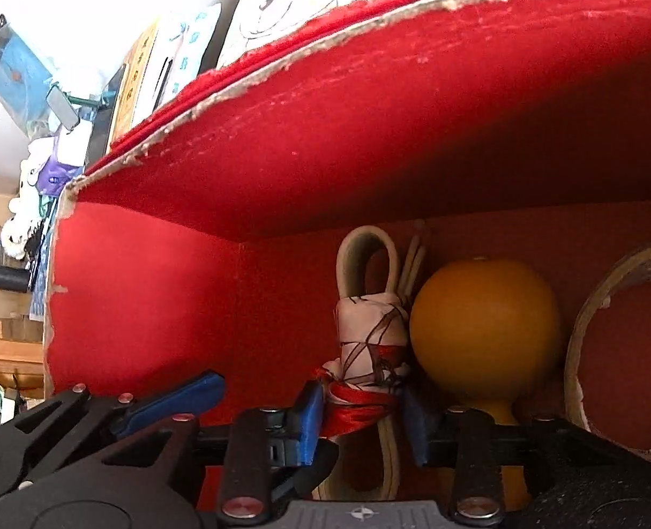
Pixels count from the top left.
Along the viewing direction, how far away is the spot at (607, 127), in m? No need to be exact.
0.09 metres.
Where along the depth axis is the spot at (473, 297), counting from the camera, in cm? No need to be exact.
12 centimetres.
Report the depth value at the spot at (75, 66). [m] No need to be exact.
0.57 metres.
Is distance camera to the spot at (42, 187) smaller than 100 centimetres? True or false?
True.
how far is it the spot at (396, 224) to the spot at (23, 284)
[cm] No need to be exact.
92 centimetres.
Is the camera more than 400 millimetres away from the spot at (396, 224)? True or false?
False.
